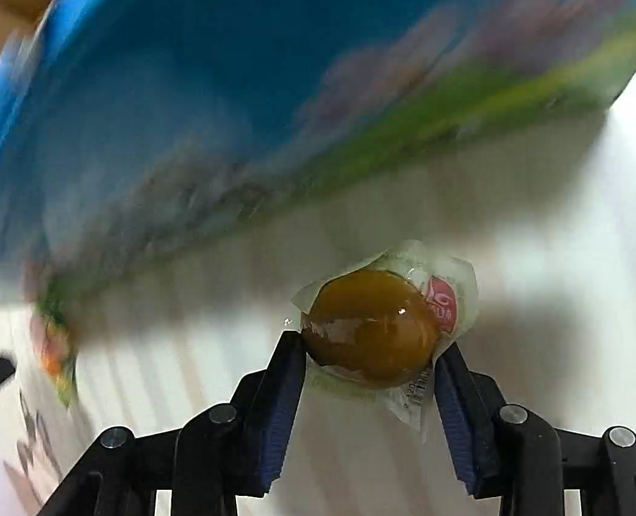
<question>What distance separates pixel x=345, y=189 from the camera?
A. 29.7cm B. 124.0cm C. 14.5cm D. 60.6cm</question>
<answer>C</answer>
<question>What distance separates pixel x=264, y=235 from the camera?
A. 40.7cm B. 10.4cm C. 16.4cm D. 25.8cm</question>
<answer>C</answer>
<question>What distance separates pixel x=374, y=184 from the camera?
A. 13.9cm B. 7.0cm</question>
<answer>A</answer>
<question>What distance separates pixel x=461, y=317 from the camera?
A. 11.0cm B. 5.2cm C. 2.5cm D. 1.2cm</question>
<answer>A</answer>
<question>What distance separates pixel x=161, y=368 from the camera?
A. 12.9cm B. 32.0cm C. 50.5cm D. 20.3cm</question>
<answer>D</answer>
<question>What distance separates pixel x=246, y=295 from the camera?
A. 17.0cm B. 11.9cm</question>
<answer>A</answer>
